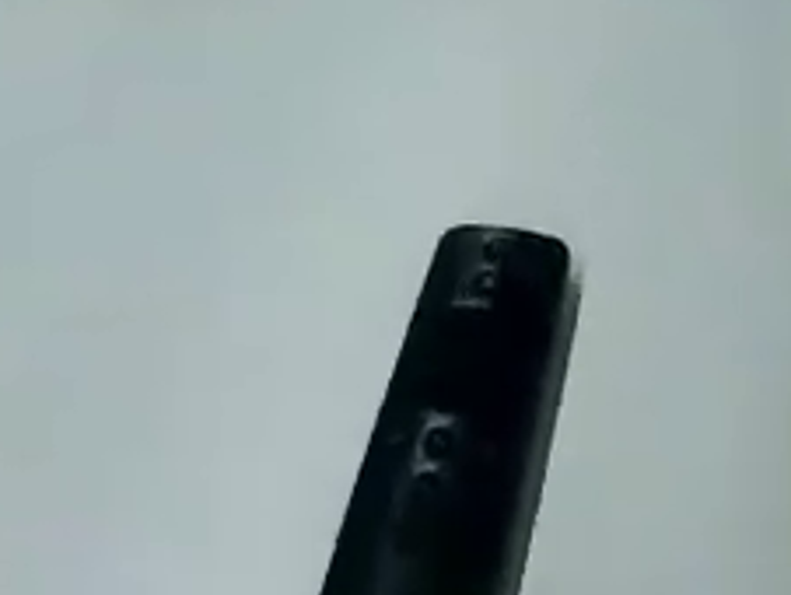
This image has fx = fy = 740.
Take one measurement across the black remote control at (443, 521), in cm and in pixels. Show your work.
Physical size: about 4.0 cm
Edges: (350, 493), (521, 545)
Apparent size = sqrt((521 - 350)^2 + (545 - 493)^2) = 179 px
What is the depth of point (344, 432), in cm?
18.5
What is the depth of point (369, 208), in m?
0.23
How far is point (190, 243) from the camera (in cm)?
22.7
